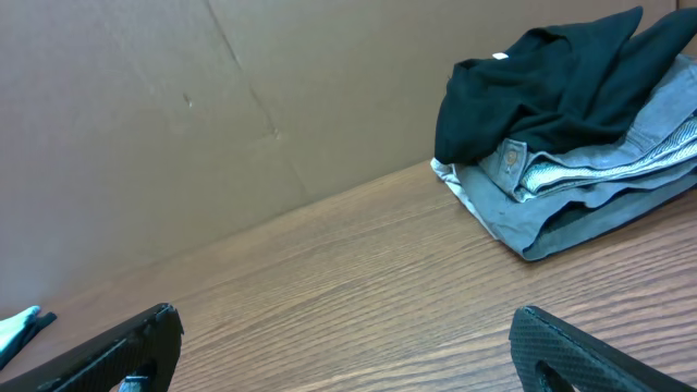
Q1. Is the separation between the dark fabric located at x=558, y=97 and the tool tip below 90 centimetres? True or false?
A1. True.

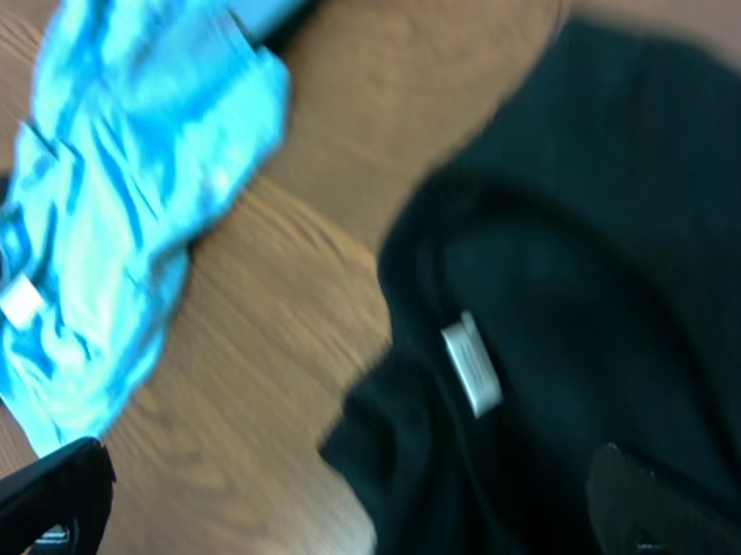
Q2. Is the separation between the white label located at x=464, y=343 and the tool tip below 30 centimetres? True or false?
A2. True.

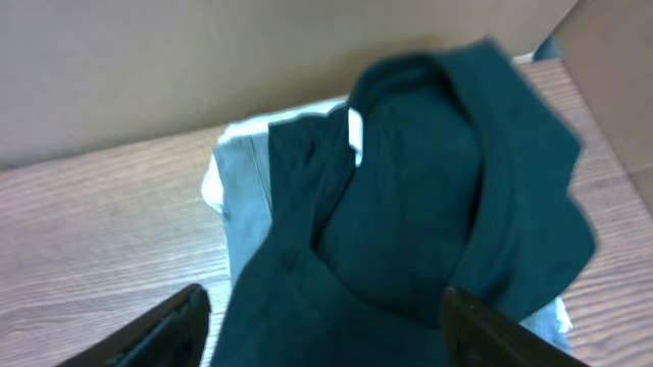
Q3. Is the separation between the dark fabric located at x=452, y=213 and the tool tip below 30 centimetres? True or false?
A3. True.

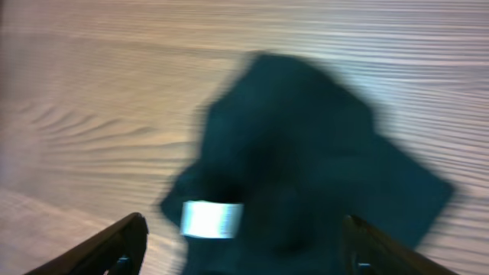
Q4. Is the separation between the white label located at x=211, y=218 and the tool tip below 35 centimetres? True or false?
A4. True.

